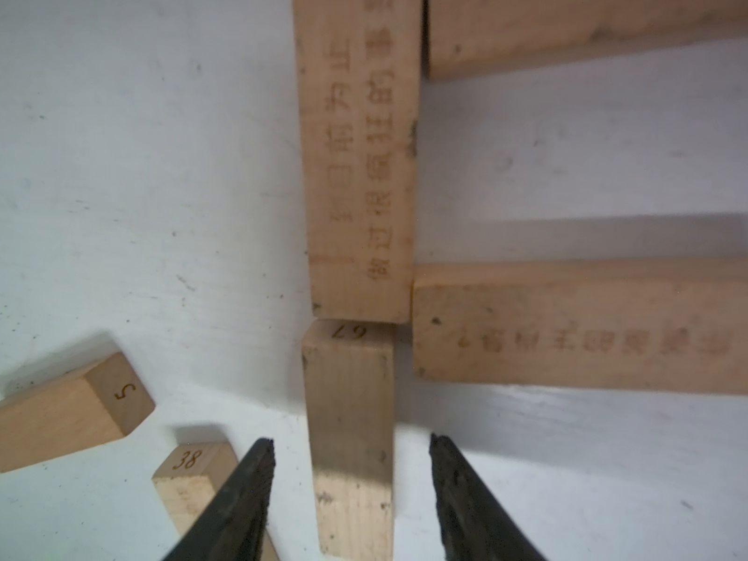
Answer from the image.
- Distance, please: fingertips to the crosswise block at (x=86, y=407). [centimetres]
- 9.1 cm away.
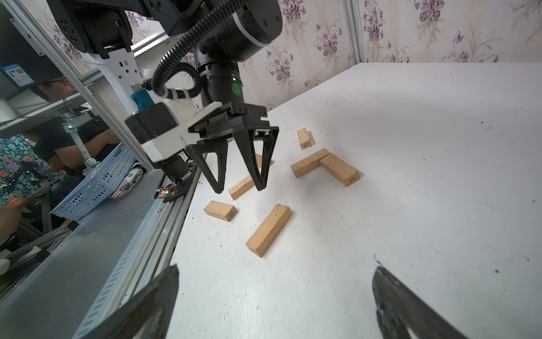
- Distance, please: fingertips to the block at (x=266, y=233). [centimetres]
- 17.4 cm away.
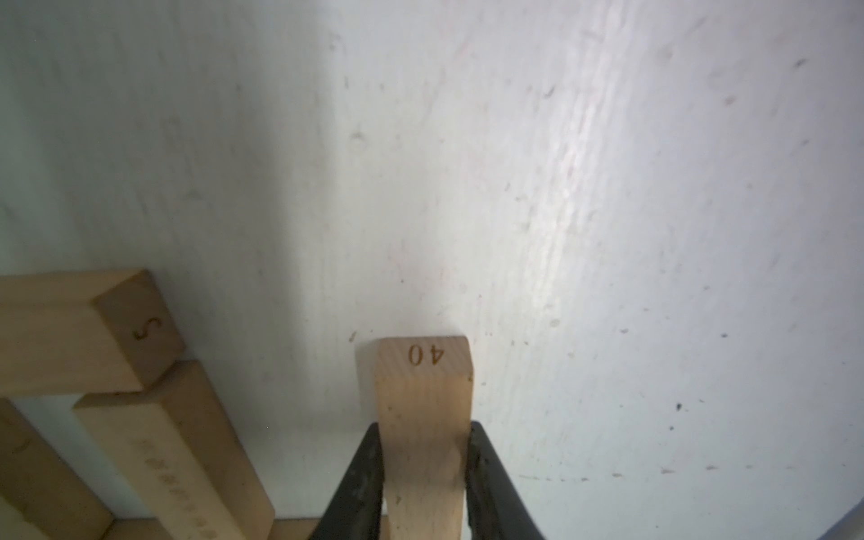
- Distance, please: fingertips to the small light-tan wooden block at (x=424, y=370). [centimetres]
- 3.5 cm away.
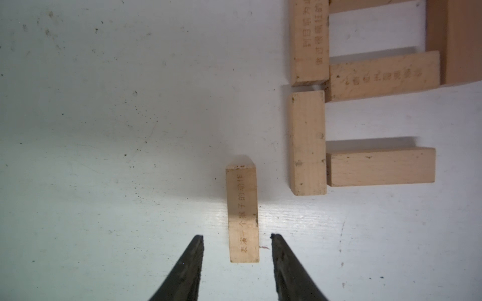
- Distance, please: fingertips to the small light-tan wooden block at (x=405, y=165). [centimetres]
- 13.3 cm away.
